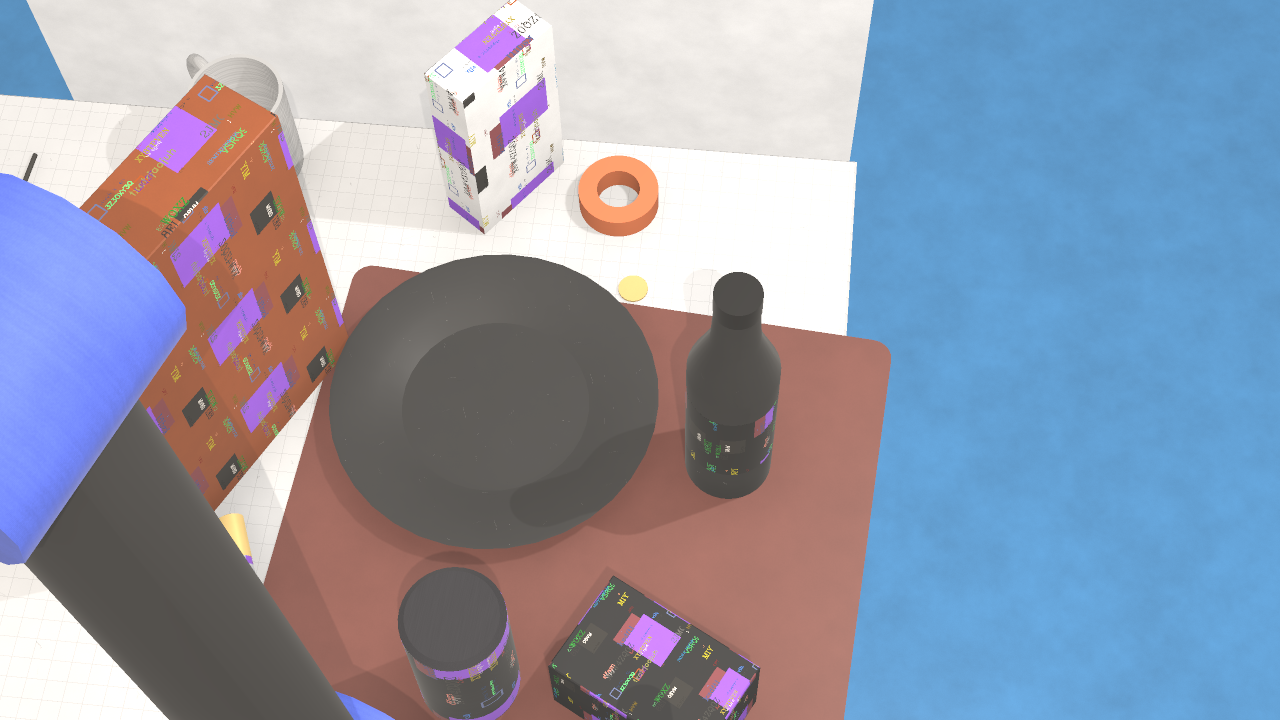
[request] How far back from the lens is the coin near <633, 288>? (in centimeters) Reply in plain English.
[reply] As far as I can tell, the coin near <633, 288> is 136.5 cm from the camera.
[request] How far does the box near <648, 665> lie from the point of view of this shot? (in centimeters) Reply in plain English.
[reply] The box near <648, 665> has a depth from the camera of 115.8 cm.
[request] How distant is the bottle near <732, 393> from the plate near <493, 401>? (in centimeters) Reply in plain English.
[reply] A string stretched from the plate near <493, 401> to the bottle near <732, 393> would measure 23.0 cm.
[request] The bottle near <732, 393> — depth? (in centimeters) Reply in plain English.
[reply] As far as I can tell, the bottle near <732, 393> is 115.5 cm from the camera.
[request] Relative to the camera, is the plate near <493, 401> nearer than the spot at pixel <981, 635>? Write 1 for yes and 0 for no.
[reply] 1
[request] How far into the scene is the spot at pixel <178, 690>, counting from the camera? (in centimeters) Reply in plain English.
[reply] The depth at the spot at pixel <178, 690> is 81.2 cm.
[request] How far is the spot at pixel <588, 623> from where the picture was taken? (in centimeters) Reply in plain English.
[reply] Seen from the camera, the spot at pixel <588, 623> lies at a depth of 117.1 cm.
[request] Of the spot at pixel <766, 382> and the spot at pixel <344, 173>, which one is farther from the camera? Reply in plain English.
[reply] Of the two, the spot at pixel <344, 173> and the spot at pixel <766, 382>, the farther is the spot at pixel <344, 173>.
